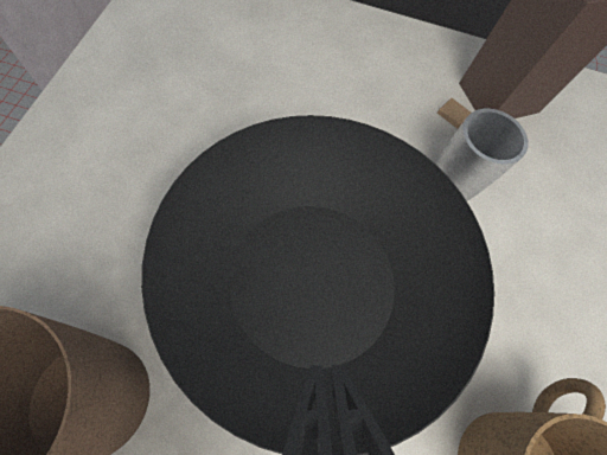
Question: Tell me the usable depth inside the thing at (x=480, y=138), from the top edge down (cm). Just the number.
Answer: 7.4

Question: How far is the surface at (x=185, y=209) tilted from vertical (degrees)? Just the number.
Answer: 31

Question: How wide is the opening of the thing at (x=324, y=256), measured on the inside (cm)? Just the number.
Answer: 24.8

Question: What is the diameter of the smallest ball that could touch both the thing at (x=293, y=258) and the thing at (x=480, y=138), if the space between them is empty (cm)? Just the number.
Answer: 3.0

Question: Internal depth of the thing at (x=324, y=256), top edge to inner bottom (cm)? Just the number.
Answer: 6.7

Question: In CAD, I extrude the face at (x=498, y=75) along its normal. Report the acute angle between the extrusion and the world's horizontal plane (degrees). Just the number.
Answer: 0

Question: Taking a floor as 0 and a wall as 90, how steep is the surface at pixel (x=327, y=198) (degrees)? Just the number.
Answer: 39

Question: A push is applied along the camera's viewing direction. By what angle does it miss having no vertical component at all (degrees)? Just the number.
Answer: 67

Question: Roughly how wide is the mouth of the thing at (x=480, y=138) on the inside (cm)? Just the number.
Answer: 4.9

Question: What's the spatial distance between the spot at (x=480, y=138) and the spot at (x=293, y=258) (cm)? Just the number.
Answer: 21.1

